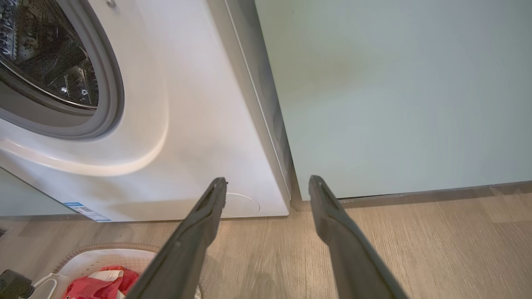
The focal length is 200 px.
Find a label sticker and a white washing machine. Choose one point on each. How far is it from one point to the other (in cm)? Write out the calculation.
Label sticker: pixel (76, 206), depth ≈ 52.8 cm
White washing machine: pixel (141, 112), depth ≈ 29.0 cm
Gap across the image ≈ 38.8 cm
Depth gap = 52.8 - 29.0 = 23.8 cm
Total distance = √(gap across the image² + depth gap²) = √(38.8² + 23.8²) = 45.5 cm
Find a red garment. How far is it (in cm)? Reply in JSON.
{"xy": [108, 283], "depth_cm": 36.9}
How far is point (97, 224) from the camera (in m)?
0.628
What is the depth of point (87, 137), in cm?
34.0
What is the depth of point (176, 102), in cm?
24.8
